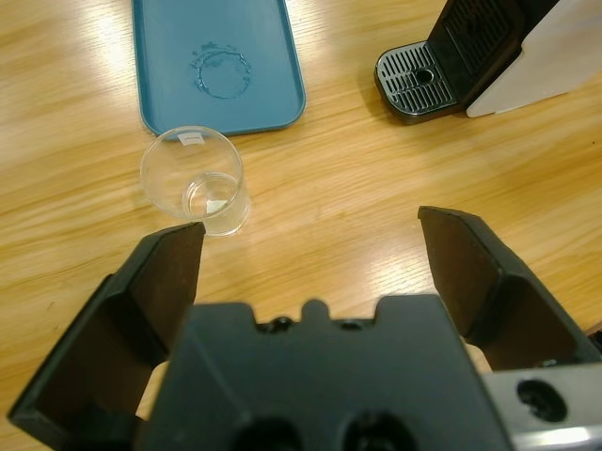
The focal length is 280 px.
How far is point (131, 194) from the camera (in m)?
0.277
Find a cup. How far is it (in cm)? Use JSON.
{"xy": [191, 166], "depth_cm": 28.8}
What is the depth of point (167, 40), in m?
0.308
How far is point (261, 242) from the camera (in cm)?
28.2
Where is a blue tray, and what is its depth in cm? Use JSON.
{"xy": [218, 65], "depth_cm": 30.8}
